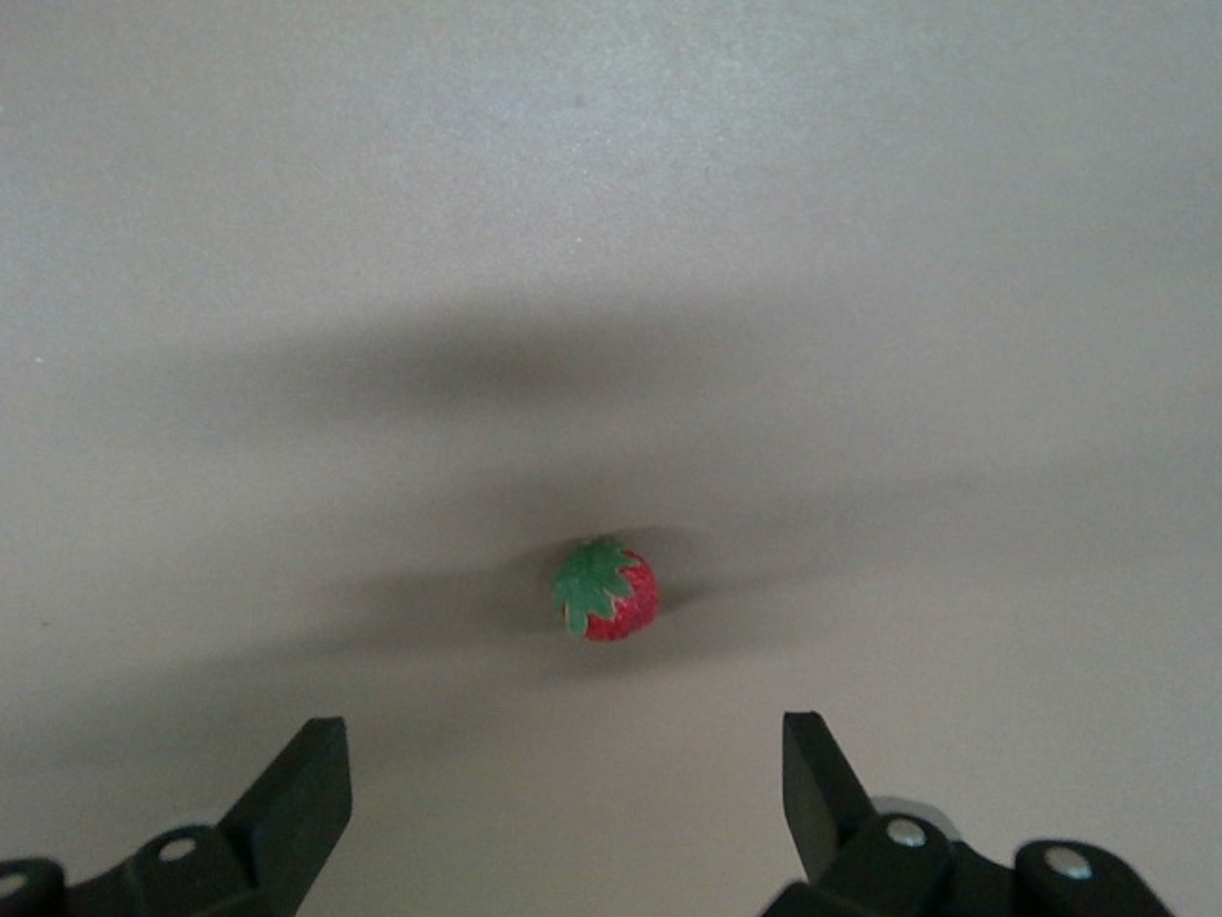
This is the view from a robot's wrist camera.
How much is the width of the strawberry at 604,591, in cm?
3.1 cm
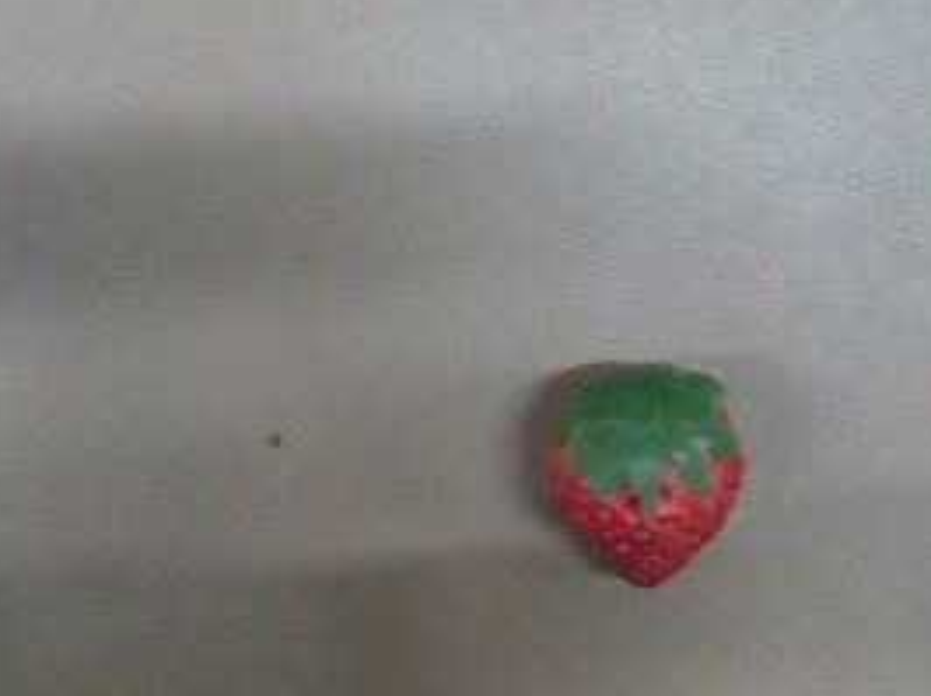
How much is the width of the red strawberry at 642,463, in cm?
3.4 cm
